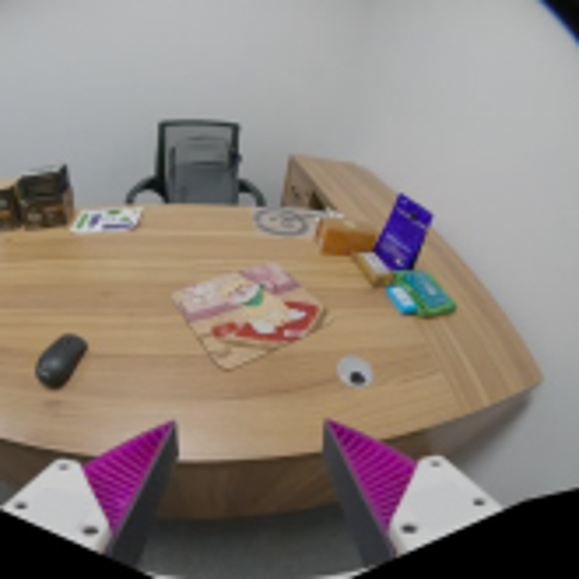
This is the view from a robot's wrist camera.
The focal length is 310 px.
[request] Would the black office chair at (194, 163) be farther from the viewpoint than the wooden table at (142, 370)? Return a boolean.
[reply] true
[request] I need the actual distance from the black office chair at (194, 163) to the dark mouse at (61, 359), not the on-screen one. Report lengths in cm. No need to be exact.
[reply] 120 centimeters
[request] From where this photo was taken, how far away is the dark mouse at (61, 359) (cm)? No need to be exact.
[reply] 36 centimeters
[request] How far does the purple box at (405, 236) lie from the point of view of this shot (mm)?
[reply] 775 millimeters
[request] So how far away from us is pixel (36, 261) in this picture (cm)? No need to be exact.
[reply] 55 centimeters
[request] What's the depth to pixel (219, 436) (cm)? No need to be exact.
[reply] 37 centimeters
